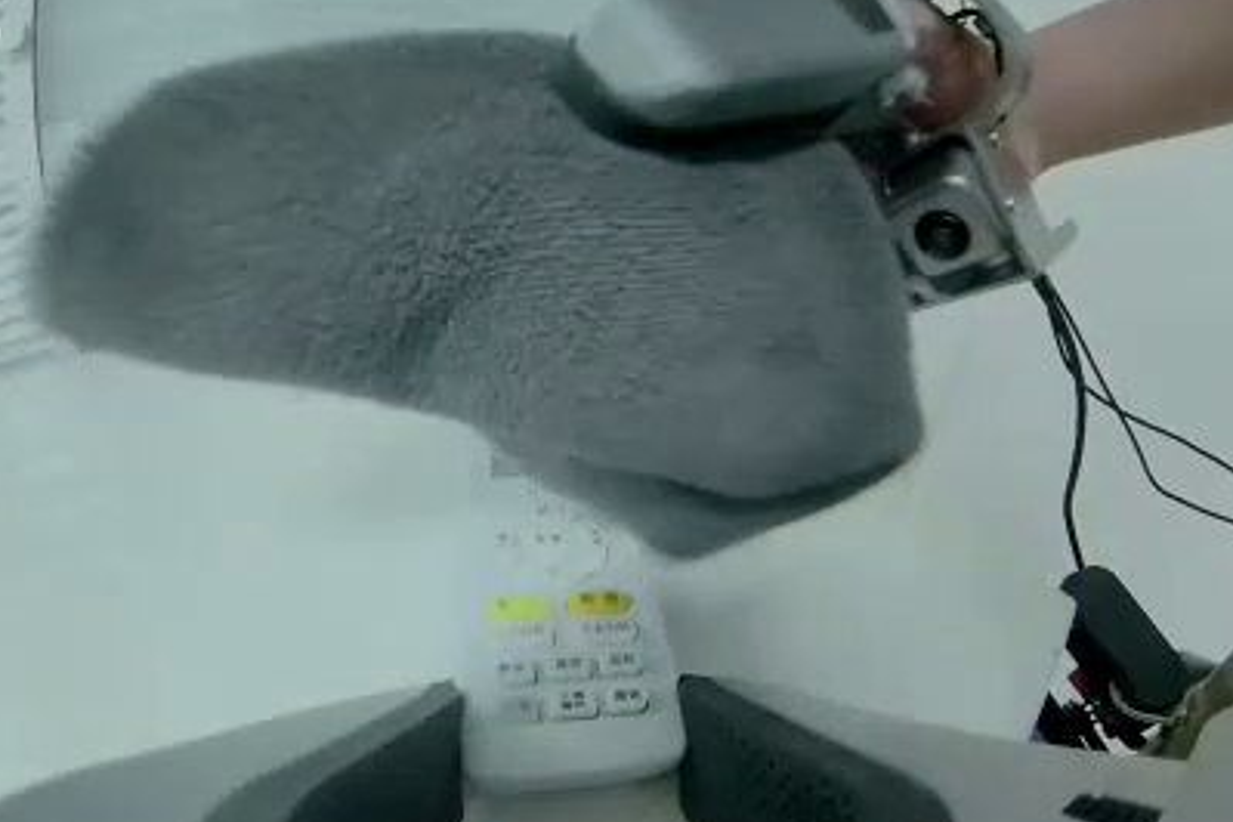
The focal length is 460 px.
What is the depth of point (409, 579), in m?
0.145
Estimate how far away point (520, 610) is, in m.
0.078
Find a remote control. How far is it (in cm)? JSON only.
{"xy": [567, 647], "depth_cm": 7.5}
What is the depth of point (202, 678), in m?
0.103
